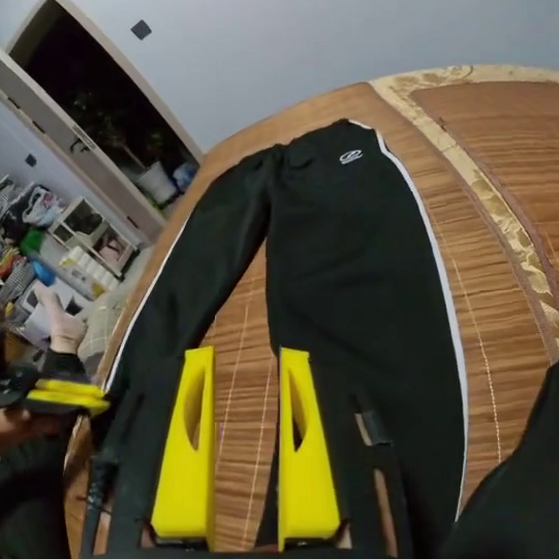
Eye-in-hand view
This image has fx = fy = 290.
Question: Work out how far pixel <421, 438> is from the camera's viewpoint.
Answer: Pixel <421, 438> sits about 8.8 in away.

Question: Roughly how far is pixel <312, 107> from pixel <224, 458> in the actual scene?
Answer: Straight line: 48.4 in.

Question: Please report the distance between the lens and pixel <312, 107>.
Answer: I'd estimate 43.0 in.

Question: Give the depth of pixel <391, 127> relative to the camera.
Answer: 27.3 in from the camera.

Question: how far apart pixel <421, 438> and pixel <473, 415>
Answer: roughly 2.2 in

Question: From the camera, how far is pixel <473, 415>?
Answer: 8.5 in, roughly.

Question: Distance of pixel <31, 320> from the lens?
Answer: Its depth is about 74.0 in.

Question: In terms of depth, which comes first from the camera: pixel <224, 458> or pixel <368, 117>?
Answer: That's pixel <224, 458>.

